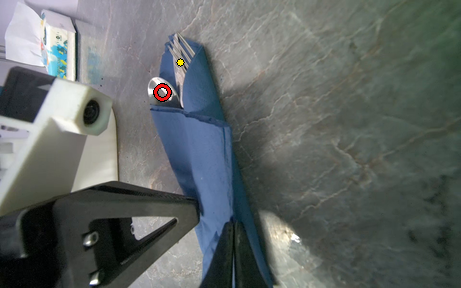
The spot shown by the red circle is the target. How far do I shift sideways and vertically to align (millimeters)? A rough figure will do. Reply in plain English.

65 mm left and 55 mm up in the tool frame.

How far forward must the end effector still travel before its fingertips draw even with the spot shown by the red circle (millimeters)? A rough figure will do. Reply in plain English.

The spot shown by the red circle is 95 mm ahead.

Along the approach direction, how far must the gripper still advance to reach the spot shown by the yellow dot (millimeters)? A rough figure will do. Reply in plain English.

The spot shown by the yellow dot: 91 mm.

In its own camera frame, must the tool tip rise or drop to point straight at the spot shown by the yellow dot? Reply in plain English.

It has to go up to point at the spot shown by the yellow dot.

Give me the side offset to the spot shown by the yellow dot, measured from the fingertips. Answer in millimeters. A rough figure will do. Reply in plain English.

Roughly 43 mm left for the spot shown by the yellow dot.

